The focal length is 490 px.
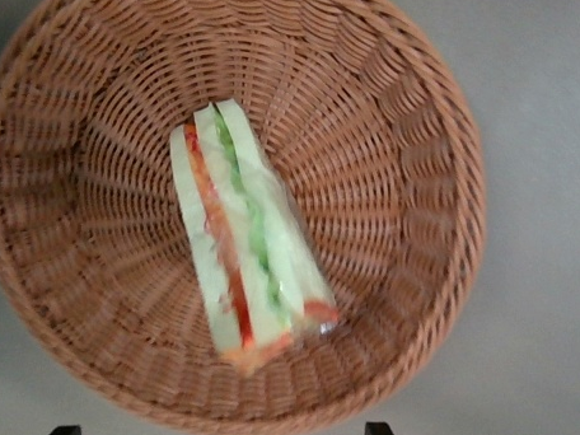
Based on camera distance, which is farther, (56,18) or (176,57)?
(176,57)

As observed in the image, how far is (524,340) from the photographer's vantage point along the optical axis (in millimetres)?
332

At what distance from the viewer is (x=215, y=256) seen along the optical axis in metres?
0.258

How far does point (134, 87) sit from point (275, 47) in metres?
0.087

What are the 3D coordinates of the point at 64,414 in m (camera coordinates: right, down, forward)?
(-0.178, 0.155, 0.381)

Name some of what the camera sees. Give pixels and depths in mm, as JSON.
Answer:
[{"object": "basket", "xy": [111, 64], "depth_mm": 287}]

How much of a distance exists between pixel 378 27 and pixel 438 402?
257 millimetres

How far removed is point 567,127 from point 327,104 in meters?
0.145

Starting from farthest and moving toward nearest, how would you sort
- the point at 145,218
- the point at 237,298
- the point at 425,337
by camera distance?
the point at 145,218 → the point at 425,337 → the point at 237,298

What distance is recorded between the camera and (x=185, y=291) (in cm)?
32.5

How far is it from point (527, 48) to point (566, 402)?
0.242 meters

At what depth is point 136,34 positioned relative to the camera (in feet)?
0.922

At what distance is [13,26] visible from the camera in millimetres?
310

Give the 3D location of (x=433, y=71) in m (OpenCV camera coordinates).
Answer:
(0.073, -0.075, 0.255)

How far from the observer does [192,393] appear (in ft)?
1.037

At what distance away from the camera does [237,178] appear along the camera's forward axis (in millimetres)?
267

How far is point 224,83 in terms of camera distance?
294 mm

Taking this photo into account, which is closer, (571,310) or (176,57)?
(176,57)
